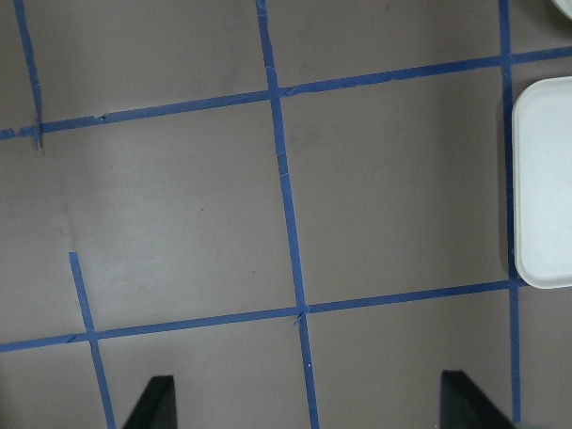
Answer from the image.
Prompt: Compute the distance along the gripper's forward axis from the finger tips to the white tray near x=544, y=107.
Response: 311 millimetres

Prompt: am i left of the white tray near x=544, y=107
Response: yes

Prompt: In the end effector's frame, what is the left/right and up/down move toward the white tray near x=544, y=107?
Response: right 269 millimetres / up 147 millimetres

